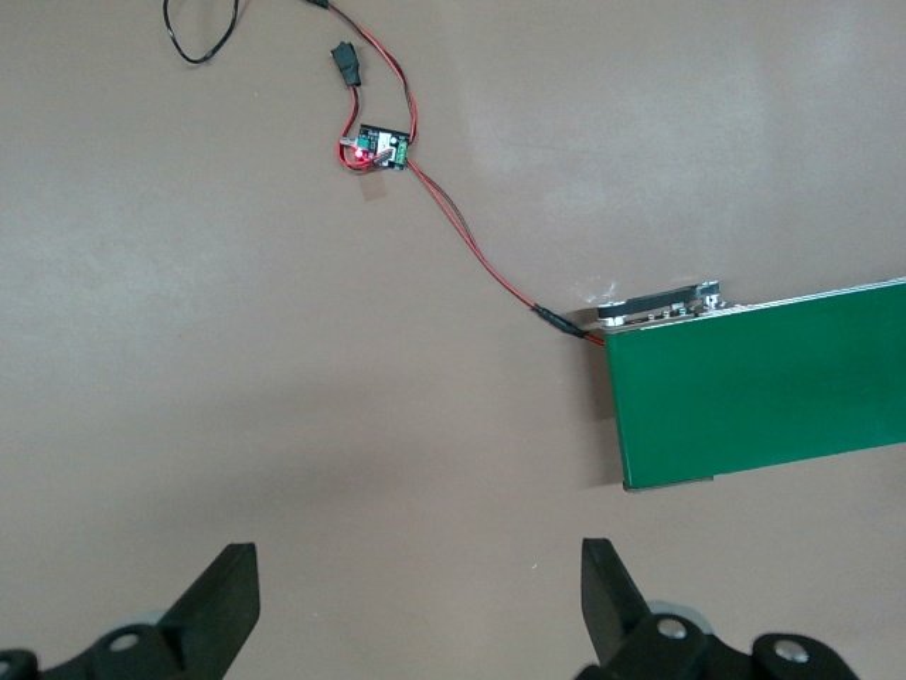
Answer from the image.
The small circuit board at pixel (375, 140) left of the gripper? yes
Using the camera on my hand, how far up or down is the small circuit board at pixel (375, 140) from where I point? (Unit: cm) 22.7 centimeters up
